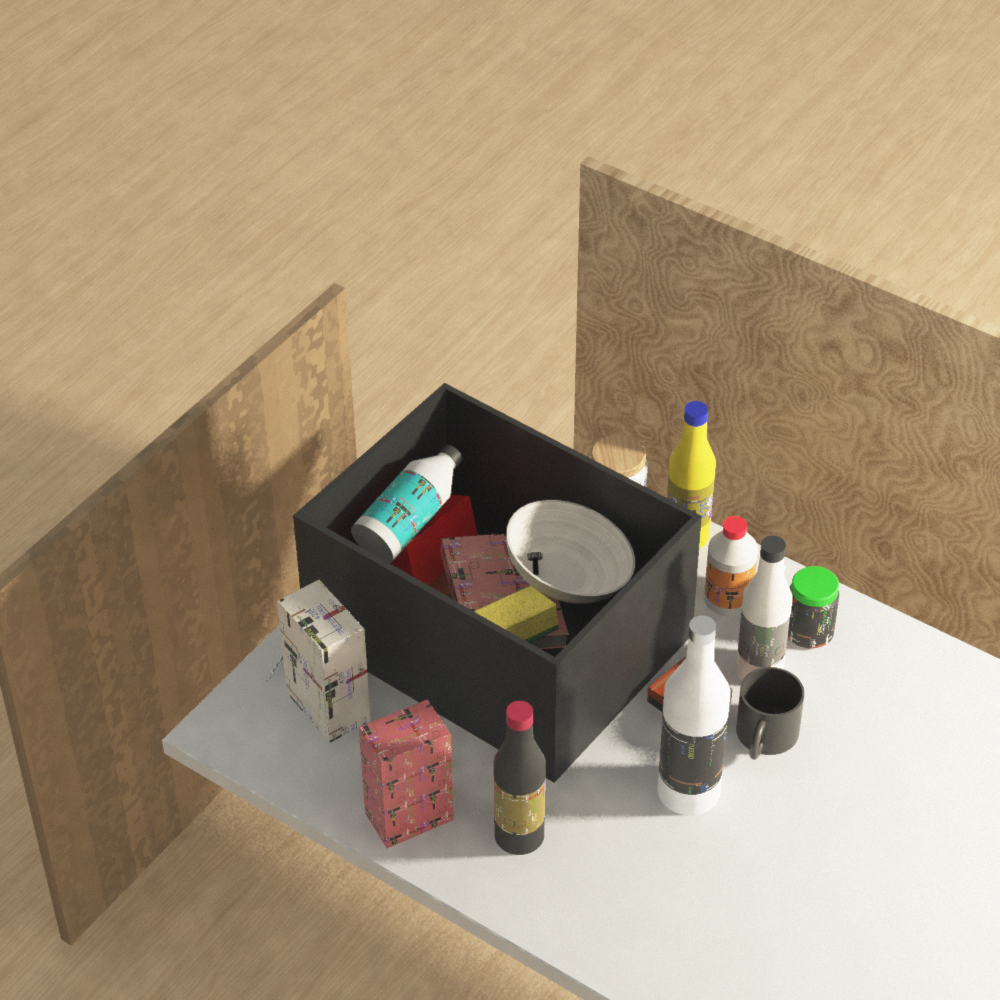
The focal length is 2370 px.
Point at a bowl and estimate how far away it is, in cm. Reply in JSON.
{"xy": [570, 551], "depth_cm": 299.3}
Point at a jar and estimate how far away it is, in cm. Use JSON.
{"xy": [813, 607], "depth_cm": 297.9}
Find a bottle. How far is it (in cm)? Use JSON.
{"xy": [519, 785], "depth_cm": 271.7}
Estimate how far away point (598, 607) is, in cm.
308.4
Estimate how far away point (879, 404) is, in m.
3.215
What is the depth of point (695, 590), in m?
2.992
